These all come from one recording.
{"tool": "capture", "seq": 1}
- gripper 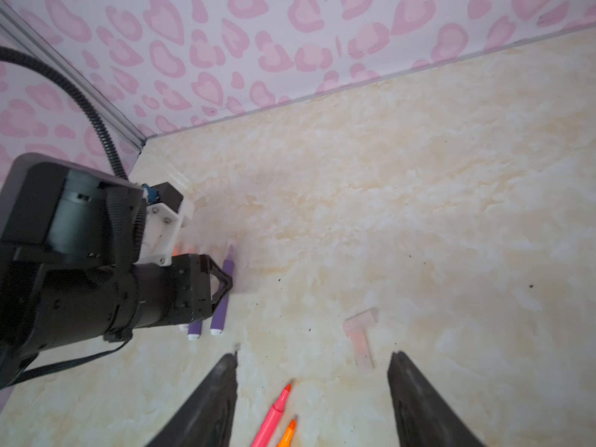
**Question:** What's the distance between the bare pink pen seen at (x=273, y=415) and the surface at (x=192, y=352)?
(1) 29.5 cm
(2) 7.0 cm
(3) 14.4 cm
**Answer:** 3

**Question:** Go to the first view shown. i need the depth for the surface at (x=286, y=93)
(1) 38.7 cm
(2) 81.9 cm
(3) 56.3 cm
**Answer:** 3

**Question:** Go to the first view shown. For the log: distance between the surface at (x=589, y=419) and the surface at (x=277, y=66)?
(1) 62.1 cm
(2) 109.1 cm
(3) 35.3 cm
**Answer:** 1

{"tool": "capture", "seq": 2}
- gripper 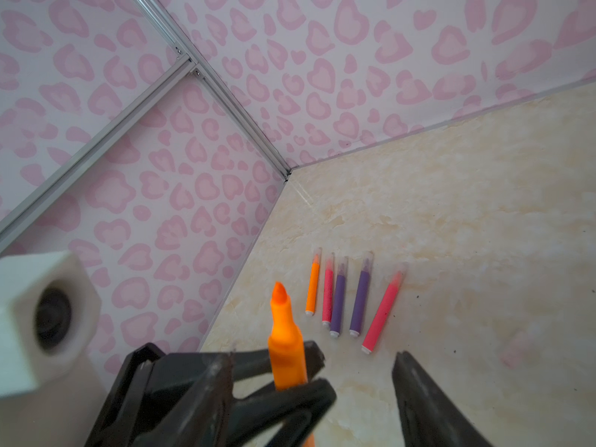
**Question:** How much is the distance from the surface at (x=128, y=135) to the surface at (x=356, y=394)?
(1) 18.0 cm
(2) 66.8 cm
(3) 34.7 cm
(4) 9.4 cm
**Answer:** 2

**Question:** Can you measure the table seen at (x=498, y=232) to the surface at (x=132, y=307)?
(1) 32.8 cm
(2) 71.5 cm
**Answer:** 2

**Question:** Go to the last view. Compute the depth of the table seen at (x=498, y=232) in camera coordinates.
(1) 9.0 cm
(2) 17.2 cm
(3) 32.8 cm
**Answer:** 3

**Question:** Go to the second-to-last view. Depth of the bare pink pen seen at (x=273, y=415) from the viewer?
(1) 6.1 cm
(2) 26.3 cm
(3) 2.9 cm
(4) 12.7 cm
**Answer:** 2

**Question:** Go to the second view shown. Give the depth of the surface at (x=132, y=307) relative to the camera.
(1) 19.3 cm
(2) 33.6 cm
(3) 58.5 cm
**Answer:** 3

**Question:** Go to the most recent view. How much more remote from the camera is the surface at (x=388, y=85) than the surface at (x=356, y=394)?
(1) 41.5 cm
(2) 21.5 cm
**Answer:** 2

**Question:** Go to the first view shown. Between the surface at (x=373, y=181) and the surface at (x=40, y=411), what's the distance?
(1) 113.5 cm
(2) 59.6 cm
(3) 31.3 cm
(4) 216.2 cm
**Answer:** 2

